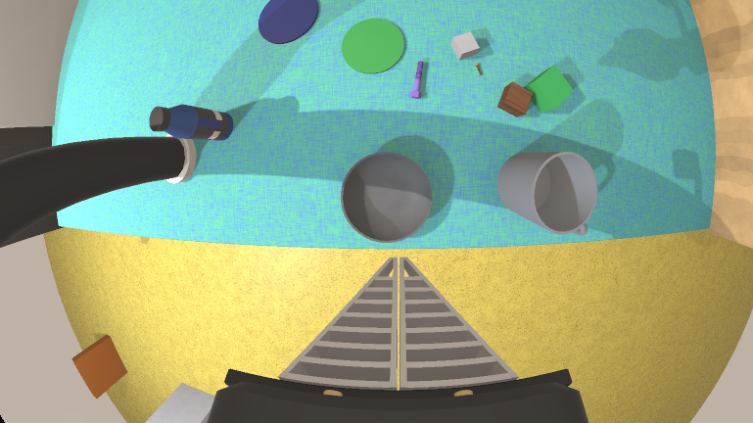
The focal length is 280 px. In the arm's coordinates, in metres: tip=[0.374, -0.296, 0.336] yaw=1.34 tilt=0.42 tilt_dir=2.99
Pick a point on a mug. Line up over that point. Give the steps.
Mug: at (553, 190)
Spot straight below the gripper: (404, 195)
Offset right in the picture ≈ 0.211 m
Offset up in the picture ≈ 0.011 m
Picture right, in the arm's axes = (cos(yaw), sin(yaw)) = (cos(1.34), sin(1.34)) = (0.229, 0.973)
Picture up, in the arm's axes = (-sin(yaw), cos(yaw)) = (-0.973, 0.229)
Move = offset right · picture right + offset up · picture up = 0.211 · (0.229, 0.973) + 0.011 · (-0.973, 0.229) = (0.038, 0.208) m
Target = tip + move = (0.374, -0.296) + (0.038, 0.208) = (0.412, -0.088) m
Distance to move = √(0.038² + 0.208²) = 0.211 m
Lined up before the move (within 0.02 m)? 0.211 ≥ 0.02, so no
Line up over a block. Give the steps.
Block: at (548, 89)
Spot straight below the gripper: (404, 195)
Offset right in the picture ≈ 0.187 m
Offset up in the picture ≈ 0.145 m
Picture right, in the arm's axes = (cos(yaw), sin(yaw)) = (cos(1.34), sin(1.34)) = (0.229, 0.973)
Picture up, in the arm's axes = (-sin(yaw), cos(yaw)) = (-0.973, 0.229)
Move = offset right · picture right + offset up · picture up = 0.187 · (0.229, 0.973) + 0.145 · (-0.973, 0.229) = (-0.098, 0.215) m
Target = tip + move = (0.374, -0.296) + (-0.098, 0.215) = (0.276, -0.081) m
Distance to move = √((-0.098)² + 0.215²) = 0.236 m
Lined up before the move (within 0.02 m)? 0.236 ≥ 0.02, so no
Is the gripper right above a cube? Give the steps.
Cube: at (515, 100)
Spot straight below the gripper: (404, 195)
Offset right in the picture ≈ 0.143 m
Offset up in the picture ≈ 0.127 m
Picture right, in the arm's axes = (cos(yaw), sin(yaw)) = (cos(1.34), sin(1.34)) = (0.229, 0.973)
Picture up, in the arm's axes = (-sin(yaw), cos(yaw)) = (-0.973, 0.229)
Move = offset right · picture right + offset up · picture up = 0.143 · (0.229, 0.973) + 0.127 · (-0.973, 0.229) = (-0.091, 0.168) m
Target = tip + move = (0.374, -0.296) + (-0.091, 0.168) = (0.283, -0.128) m
Distance to move = √((-0.091)² + 0.168²) = 0.191 m
Lined up (within 0.02 m)? 0.191 ≥ 0.02, so no
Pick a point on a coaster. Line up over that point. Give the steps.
Coaster: at (372, 46)
Spot straight below the gripper: (404, 195)
Offset right in the picture ≈ -0.042 m
Offset up in the picture ≈ 0.208 m
Picture right, in the arm's axes = (cos(yaw), sin(yaw)) = (cos(1.34), sin(1.34)) = (0.229, 0.973)
Picture up, in the arm's axes = (-sin(yaw), cos(yaw)) = (-0.973, 0.229)
Move = offset right · picture right + offset up · picture up = -0.042 · (0.229, 0.973) + 0.208 · (-0.973, 0.229) = (-0.212, 0.007) m
Target = tip + move = (0.374, -0.296) + (-0.212, 0.007) = (0.162, -0.289) m
Distance to move = √((-0.212)² + 0.007²) = 0.212 m
Lined up before the move (within 0.02 m)? 0.212 ≥ 0.02, so no
